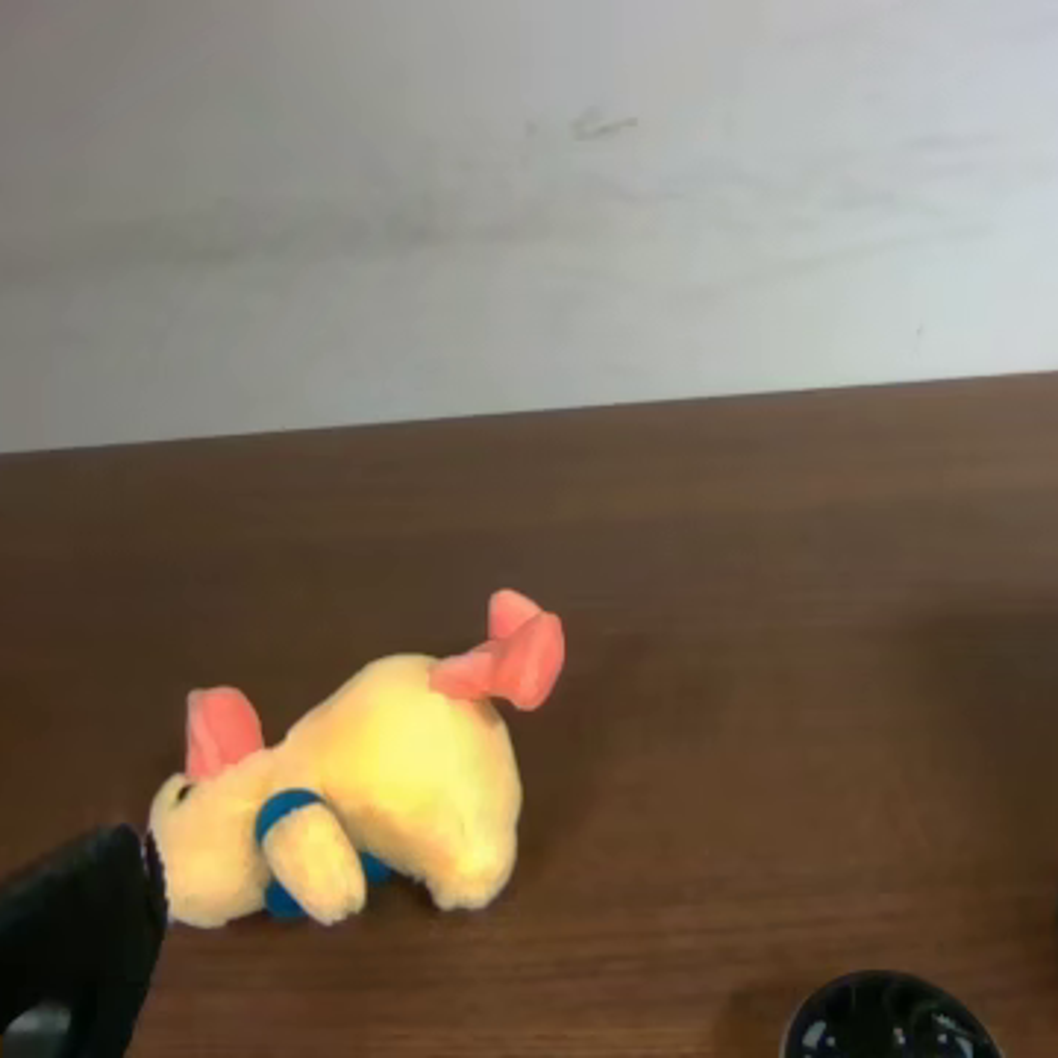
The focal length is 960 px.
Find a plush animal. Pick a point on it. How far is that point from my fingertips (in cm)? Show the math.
Where the fingertips would meet: at (609, 869), depth ≈ 9.5 cm
Plush animal: at (383, 794), depth ≈ 28.3 cm
Forward = object depth − fingertip depth = 28.3 − 9.5 = 18.8 cm
Right of the fingertips ≈ -6.9 cm
Down from the fingertips ≈ 4.4 cm
Distance = √(forward² + right² + down²) = √(18.8² + (-6.9)² + 4.4²) = 20.5 cm
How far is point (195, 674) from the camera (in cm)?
41.6
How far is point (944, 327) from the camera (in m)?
0.592
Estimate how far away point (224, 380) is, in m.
0.626
